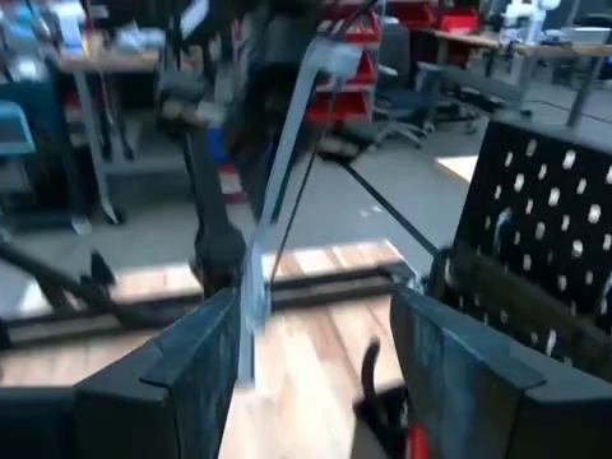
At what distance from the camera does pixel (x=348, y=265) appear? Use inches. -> 34.0 inches
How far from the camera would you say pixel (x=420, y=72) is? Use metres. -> 3.958 metres
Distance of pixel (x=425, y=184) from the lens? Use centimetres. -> 316.0 centimetres
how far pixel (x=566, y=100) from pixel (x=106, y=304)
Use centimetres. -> 507.0 centimetres
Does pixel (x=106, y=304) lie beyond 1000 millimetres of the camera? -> No
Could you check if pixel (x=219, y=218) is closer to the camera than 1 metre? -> Yes
